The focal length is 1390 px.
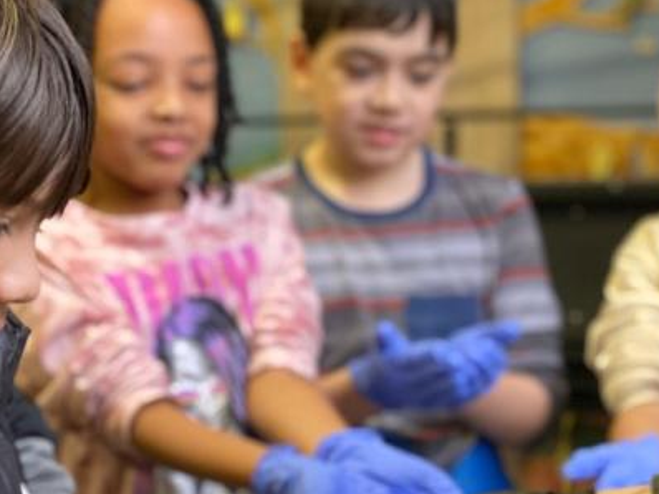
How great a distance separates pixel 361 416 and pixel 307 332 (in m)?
0.23

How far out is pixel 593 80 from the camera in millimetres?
3770

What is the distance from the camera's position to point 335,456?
1.66 meters

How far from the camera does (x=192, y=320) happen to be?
5.75 ft

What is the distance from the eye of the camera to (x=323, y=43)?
2.14 m

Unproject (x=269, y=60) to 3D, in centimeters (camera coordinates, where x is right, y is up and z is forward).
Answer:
(-18, 54, 406)

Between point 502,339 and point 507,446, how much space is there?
0.91 ft

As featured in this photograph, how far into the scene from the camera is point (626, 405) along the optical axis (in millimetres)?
1889

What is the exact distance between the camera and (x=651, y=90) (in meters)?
3.69

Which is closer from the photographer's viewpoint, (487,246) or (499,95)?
(487,246)

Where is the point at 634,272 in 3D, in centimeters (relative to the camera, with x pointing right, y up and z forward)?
(44, -4, 199)

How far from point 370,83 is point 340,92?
1.8 inches

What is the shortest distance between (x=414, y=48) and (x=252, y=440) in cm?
67

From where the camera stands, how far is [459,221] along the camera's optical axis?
7.15 feet

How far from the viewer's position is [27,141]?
848 millimetres

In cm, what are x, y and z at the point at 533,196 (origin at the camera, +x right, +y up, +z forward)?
(49, 12, 333)

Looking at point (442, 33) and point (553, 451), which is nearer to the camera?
point (442, 33)

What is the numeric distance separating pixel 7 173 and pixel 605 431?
2.43 meters

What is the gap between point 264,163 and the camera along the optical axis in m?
4.00

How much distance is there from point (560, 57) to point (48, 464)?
9.19 ft

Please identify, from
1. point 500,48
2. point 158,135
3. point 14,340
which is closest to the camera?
point 14,340

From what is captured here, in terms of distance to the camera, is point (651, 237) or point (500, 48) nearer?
point (651, 237)

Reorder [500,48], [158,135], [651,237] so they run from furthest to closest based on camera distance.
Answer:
[500,48] > [651,237] > [158,135]
